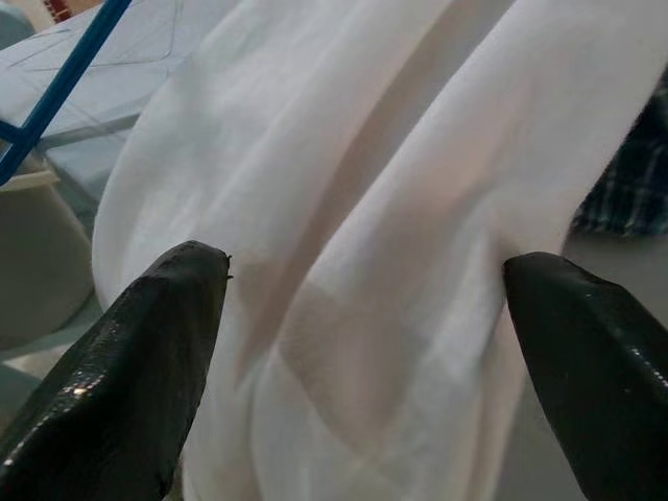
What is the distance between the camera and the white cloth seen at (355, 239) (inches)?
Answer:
About 3.8 in from the camera.
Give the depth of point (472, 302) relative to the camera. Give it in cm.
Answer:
About 9.7 cm.
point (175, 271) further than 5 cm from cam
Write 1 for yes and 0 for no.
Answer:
1
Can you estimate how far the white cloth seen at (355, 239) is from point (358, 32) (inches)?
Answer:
Just about 2.2 in.
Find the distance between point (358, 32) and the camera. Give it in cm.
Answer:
Looks like 11.0 cm.
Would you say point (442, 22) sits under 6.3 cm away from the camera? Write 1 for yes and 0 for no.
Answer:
0
